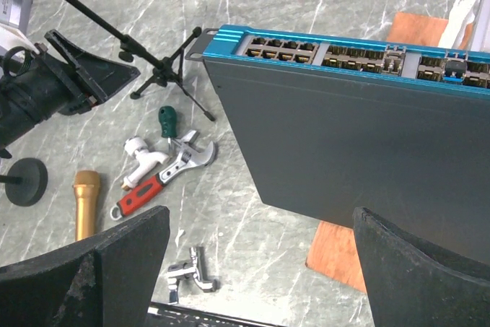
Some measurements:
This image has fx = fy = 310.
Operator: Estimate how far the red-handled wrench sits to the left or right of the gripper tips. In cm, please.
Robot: 14.0 centimetres left.
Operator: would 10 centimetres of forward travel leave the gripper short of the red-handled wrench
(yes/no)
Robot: Yes.
